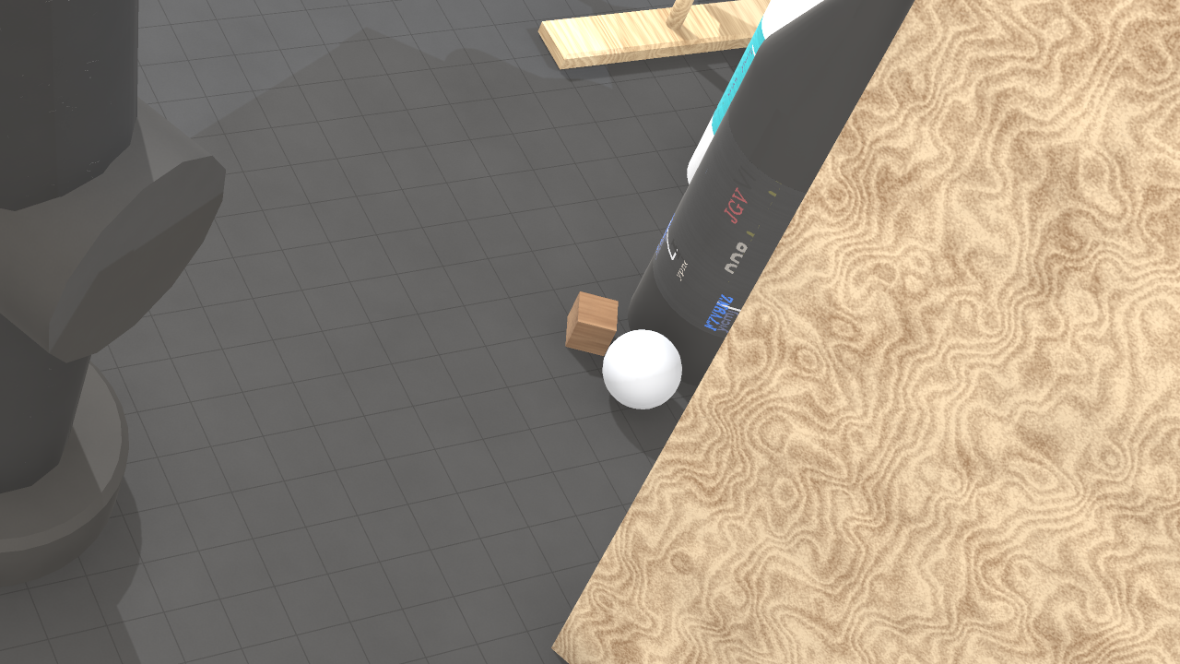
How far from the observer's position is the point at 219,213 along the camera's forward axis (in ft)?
4.125

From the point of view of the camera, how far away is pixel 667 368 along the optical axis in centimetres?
123.7

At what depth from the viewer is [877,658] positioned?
102.5cm

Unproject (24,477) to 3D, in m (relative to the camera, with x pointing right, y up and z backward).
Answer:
(-0.241, -0.062, -1.068)

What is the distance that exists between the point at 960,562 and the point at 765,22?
41.4 cm

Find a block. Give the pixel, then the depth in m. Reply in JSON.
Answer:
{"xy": [592, 324], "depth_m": 1.261}

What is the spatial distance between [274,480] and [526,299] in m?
0.188

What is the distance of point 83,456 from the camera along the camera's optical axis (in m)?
1.095

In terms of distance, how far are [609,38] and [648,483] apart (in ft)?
1.405

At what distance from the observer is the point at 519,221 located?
1320mm

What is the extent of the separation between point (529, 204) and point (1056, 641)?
46.5cm

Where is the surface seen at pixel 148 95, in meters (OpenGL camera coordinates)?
(-0.228, 0.122, -1.293)

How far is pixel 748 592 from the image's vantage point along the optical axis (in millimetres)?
1052

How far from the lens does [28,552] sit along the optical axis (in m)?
1.063

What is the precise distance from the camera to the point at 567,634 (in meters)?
1.140

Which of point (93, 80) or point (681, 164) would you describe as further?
point (681, 164)

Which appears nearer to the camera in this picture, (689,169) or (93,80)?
(93,80)

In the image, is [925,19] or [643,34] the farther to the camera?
[643,34]
